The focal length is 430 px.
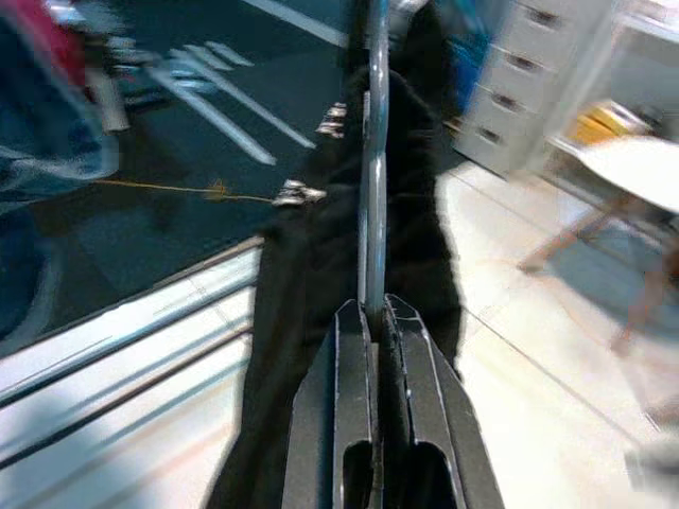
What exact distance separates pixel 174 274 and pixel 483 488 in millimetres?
1116

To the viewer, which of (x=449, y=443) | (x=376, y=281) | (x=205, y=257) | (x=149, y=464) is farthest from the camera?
(x=205, y=257)

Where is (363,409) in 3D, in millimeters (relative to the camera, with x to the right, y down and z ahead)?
(3, 25, 68)

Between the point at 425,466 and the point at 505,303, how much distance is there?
1310 mm

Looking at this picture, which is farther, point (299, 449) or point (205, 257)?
point (205, 257)

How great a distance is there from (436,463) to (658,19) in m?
1.741

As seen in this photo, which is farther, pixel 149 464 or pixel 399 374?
pixel 149 464

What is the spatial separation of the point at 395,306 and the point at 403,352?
0.73 inches

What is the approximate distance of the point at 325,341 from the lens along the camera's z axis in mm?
86

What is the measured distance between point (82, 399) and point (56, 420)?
5.4 cm

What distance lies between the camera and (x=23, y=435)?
31.88 inches

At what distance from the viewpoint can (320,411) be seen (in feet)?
0.227

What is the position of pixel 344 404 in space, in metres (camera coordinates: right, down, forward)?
(0.000, 0.024, 0.069)

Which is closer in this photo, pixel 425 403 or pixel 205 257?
pixel 425 403

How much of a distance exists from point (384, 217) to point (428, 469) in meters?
0.062

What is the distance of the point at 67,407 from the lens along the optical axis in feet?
2.802

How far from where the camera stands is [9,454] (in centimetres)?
78.6

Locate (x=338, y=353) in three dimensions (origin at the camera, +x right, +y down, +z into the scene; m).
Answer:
(-0.001, 0.019, 0.080)

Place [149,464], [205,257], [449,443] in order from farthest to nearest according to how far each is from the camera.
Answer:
1. [205,257]
2. [149,464]
3. [449,443]

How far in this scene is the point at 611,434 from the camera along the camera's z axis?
103.6cm

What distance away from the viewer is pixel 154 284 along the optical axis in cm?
105.3

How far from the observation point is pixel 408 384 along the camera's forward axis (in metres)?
0.073

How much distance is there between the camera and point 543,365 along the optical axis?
3.757 feet
